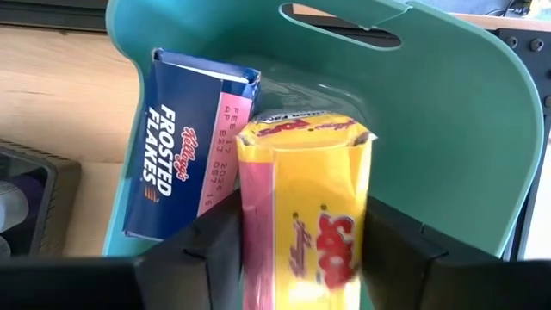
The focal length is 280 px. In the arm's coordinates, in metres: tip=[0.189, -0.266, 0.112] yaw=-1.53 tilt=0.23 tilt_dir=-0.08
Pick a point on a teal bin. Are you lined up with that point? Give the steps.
Teal bin: pixel (448, 129)
Where the gripper would land: (301, 201)
Offset right in the picture ≈ 0.083 m
Offset up in the picture ≈ 0.027 m
Picture right, in the arm's axes = (cos(yaw), sin(yaw)) = (cos(-1.53), sin(-1.53)) = (0.041, -0.999)
Picture up, in the arm's axes = (-sin(yaw), cos(yaw)) = (0.999, 0.041)
Move = offset right · picture right + offset up · picture up = 0.083 · (0.041, -0.999) + 0.027 · (0.999, 0.041) = (0.030, -0.082) m
Goal = tip + move = (0.189, -0.266) + (0.030, -0.082) = (0.219, -0.348) m
Distance to move = √(0.030² + (-0.082)²) = 0.087 m
Lined up (within 0.02 m)? 0.087 ≥ 0.02, so no
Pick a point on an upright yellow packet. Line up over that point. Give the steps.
Upright yellow packet: pixel (306, 198)
Where the gripper would land: (301, 201)
Offset right in the picture ≈ -0.003 m
Offset up in the picture ≈ 0.009 m
Picture right, in the arm's axes = (cos(yaw), sin(yaw)) = (cos(-1.53), sin(-1.53)) = (0.041, -0.999)
Picture up, in the arm's axes = (-sin(yaw), cos(yaw)) = (0.999, 0.041)
Move = offset right · picture right + offset up · picture up = -0.003 · (0.041, -0.999) + 0.009 · (0.999, 0.041) = (0.009, 0.003) m
Goal = tip + move = (0.189, -0.266) + (0.009, 0.003) = (0.198, -0.263) m
Distance to move = √(0.009² + 0.003²) = 0.009 m
Lined up before moving (within 0.02 m)? 0.009 < 0.02, so yes
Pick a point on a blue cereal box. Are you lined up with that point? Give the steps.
Blue cereal box: pixel (185, 168)
Where the gripper would land: (301, 201)
Offset right in the picture ≈ -0.042 m
Offset up in the picture ≈ 0.014 m
Picture right, in the arm's axes = (cos(yaw), sin(yaw)) = (cos(-1.53), sin(-1.53)) = (0.041, -0.999)
Picture up, in the arm's axes = (-sin(yaw), cos(yaw)) = (0.999, 0.041)
Move = offset right · picture right + offset up · picture up = -0.042 · (0.041, -0.999) + 0.014 · (0.999, 0.041) = (0.012, 0.043) m
Goal = tip + move = (0.189, -0.266) + (0.012, 0.043) = (0.201, -0.223) m
Distance to move = √(0.012² + 0.043²) = 0.045 m
Lined up (within 0.02 m)? 0.045 ≥ 0.02, so no
